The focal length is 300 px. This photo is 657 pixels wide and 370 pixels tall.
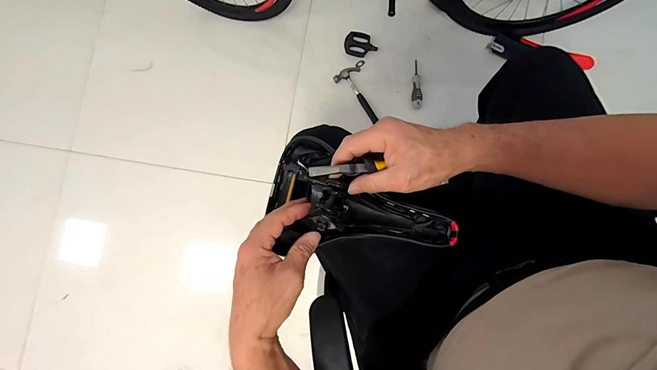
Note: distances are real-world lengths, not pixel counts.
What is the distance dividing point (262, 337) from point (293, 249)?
89 mm

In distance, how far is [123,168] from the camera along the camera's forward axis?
103.1 centimetres

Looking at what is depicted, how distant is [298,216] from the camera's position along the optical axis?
34.4 cm

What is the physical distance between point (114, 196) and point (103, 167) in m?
0.111

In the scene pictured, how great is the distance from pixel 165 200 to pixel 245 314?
0.908 metres

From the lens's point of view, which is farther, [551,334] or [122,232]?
[122,232]

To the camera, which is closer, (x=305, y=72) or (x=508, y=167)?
(x=508, y=167)

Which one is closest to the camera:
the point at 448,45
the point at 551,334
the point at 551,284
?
the point at 551,334

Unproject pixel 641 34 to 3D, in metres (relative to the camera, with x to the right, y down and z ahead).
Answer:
(1.175, -0.567, 1.109)

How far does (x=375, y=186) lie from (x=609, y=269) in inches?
9.32

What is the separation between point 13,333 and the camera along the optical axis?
1030 mm

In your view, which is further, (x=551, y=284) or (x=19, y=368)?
(x=19, y=368)

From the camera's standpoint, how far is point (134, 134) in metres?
1.047

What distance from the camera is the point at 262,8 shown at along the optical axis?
0.969 m

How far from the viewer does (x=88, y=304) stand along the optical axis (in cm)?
100.5

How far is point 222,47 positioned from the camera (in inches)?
43.79

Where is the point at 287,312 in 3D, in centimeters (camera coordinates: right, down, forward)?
(-4.1, 12.5, 29.2)

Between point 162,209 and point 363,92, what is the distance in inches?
32.02

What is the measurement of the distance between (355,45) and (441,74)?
33.1 cm

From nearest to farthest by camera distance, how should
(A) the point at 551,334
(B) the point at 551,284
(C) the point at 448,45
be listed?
(A) the point at 551,334, (B) the point at 551,284, (C) the point at 448,45

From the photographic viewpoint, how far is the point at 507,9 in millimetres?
896

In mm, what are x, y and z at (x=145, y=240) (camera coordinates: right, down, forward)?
(-641, 194, 1030)

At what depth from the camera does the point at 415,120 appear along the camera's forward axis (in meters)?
1.003
